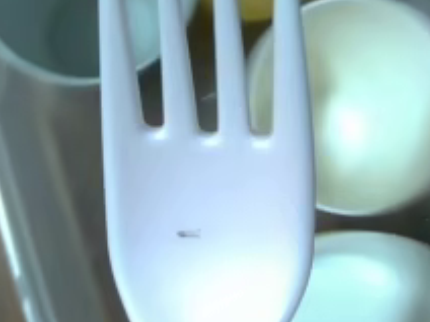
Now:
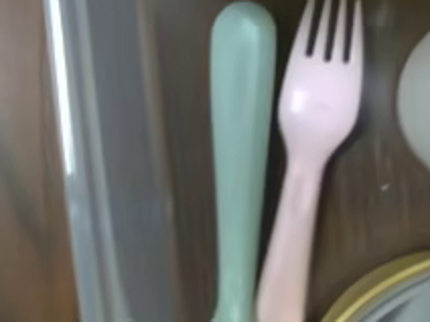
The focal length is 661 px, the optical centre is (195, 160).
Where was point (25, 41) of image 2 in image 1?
out of view
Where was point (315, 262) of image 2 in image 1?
hidden
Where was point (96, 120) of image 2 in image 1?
[22, 210]
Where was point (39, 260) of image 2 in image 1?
out of view
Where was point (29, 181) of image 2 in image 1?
out of view
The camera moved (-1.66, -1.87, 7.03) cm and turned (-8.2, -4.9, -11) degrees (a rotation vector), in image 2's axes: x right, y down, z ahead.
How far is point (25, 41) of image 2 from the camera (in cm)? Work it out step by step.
In image 1: out of view, so can't triangulate
Estimated depth ≈ 22.8 cm
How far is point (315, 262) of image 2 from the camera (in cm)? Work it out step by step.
In image 1: hidden, so can't triangulate
Estimated depth ≈ 23.3 cm
